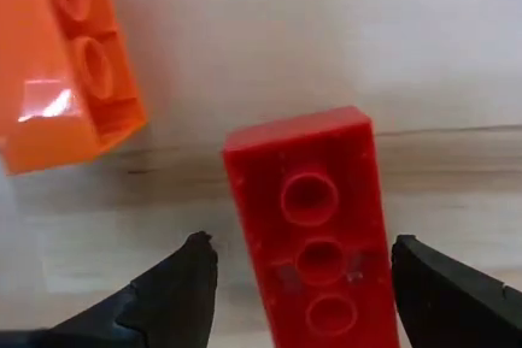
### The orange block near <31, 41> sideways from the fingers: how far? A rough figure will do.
5 centimetres left

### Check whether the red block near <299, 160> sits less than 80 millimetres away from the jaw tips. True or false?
True

